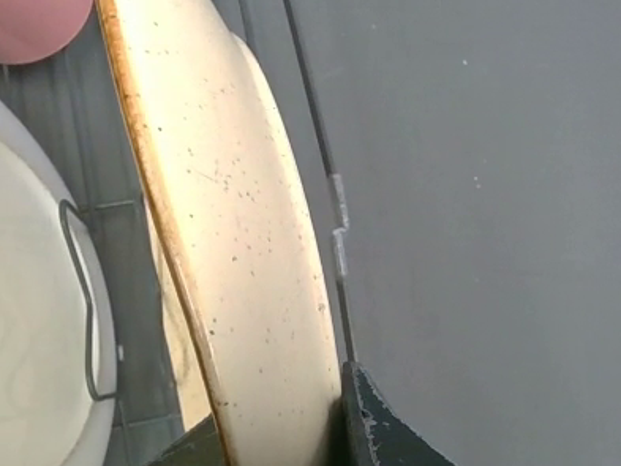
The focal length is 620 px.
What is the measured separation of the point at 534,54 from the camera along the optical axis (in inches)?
17.82

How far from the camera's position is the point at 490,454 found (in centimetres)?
35.7

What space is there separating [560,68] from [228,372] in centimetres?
44.2

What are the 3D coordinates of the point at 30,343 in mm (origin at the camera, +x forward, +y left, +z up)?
(223, 102, -40)

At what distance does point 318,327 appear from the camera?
109mm

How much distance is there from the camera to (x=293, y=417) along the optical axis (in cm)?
9.6

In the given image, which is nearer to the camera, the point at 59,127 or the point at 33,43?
the point at 33,43

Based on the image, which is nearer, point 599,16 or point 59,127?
point 59,127

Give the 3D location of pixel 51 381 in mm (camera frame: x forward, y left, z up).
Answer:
(227, 97, -55)

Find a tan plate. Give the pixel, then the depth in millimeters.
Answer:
[231,214], 90 millimeters

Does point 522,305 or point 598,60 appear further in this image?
point 598,60

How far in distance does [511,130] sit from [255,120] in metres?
0.355

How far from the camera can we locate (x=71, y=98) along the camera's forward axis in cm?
35.3

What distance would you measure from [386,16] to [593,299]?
234 mm

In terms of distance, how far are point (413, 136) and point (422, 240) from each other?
70 millimetres

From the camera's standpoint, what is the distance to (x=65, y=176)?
0.340 meters

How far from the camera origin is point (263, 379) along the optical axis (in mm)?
89

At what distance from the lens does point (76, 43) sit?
363 mm
